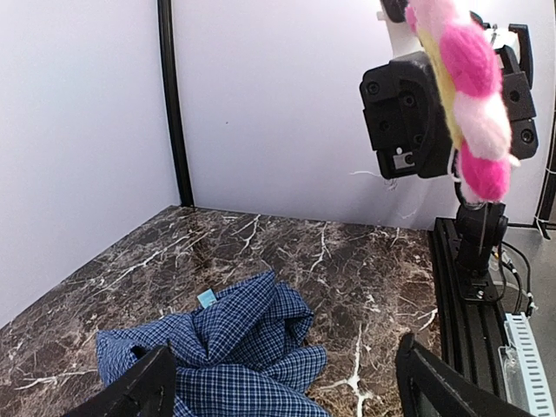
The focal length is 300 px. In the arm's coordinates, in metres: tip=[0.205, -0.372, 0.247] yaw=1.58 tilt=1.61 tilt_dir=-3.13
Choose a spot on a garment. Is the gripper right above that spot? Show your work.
Garment: at (236, 340)
Spot straight below the gripper: below the image
Gap right in the image ≈ -0.054 m
Gap up in the image ≈ 0.137 m
Image right, in the arm's axes = (cos(yaw), sin(yaw)) = (cos(1.58), sin(1.58)) = (-0.009, 1.000)
Image up, in the arm's axes = (-sin(yaw), cos(yaw)) = (-1.000, -0.009)
Move = gap right · image right + gap up · image up = -0.054 · (-0.009, 1.000) + 0.137 · (-1.000, -0.009) = (-0.137, -0.055) m
Goal = tip + move = (0.205, -0.372) + (-0.137, -0.055) = (0.068, -0.427) m
Length of the move = √((-0.137)² + (-0.055)²) = 0.148 m
Lined up (within 0.02 m)? 0.148 ≥ 0.02, so no
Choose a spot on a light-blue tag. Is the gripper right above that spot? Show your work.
Light-blue tag: at (207, 299)
Spot straight below the gripper: below the image
Gap right in the image ≈ -0.098 m
Gap up in the image ≈ 0.208 m
Image right, in the arm's axes = (cos(yaw), sin(yaw)) = (cos(1.58), sin(1.58)) = (-0.009, 1.000)
Image up, in the arm's axes = (-sin(yaw), cos(yaw)) = (-1.000, -0.009)
Move = gap right · image right + gap up · image up = -0.098 · (-0.009, 1.000) + 0.208 · (-1.000, -0.009) = (-0.207, -0.100) m
Goal = tip + move = (0.205, -0.372) + (-0.207, -0.100) = (-0.002, -0.472) m
Length of the move = √((-0.207)² + (-0.100)²) = 0.230 m
Lined up (within 0.02 m)? 0.230 ≥ 0.02, so no
